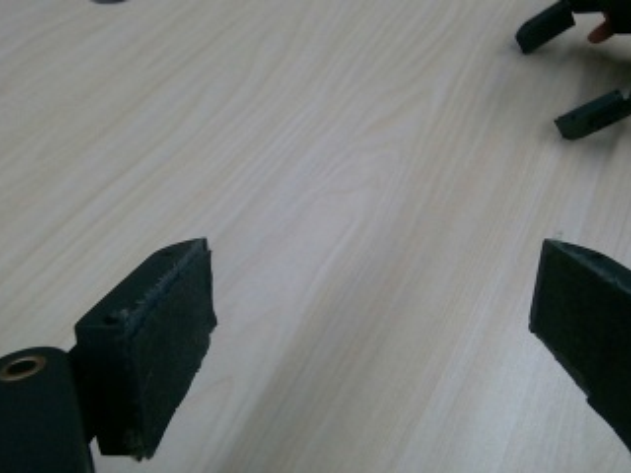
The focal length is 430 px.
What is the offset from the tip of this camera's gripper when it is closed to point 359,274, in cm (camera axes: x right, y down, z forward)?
(1.0, 1.4, 12.7)

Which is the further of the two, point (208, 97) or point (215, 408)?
point (208, 97)

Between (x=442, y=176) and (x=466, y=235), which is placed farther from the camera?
(x=442, y=176)

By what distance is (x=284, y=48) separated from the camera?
0.334m

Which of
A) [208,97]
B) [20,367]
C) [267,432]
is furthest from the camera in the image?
[208,97]

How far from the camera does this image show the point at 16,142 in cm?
28.3

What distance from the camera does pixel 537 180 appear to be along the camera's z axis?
0.902 feet

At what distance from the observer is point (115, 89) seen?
308 mm

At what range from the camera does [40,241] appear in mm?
247

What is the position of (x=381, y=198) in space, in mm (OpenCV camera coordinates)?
(41, -24, 265)

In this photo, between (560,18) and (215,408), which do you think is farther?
(560,18)

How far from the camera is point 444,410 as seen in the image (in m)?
0.205

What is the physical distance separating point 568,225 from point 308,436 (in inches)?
7.82

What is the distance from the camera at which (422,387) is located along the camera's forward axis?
0.211 metres

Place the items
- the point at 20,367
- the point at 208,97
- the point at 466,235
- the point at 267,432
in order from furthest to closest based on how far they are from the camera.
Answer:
the point at 208,97 → the point at 466,235 → the point at 267,432 → the point at 20,367

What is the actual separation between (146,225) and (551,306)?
22.3 cm

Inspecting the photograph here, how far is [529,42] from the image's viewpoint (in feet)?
1.078

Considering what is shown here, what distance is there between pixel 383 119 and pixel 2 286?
0.816ft

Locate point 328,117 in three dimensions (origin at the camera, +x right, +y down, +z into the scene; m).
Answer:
(0.009, -0.083, 0.298)

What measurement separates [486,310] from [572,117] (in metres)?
0.150

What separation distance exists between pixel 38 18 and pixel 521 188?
0.386 meters

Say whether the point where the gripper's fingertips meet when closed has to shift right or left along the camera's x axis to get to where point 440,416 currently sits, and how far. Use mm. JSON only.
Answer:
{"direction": "right", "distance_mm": 46}

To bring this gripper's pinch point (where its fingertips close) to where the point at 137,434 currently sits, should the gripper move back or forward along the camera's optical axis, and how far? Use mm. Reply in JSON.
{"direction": "back", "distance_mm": 46}

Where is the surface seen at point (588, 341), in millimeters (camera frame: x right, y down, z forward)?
(51, 20, 76)

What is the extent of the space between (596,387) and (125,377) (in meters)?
0.080

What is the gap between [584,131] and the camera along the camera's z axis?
11.01 inches

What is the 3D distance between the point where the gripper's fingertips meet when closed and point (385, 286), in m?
0.128
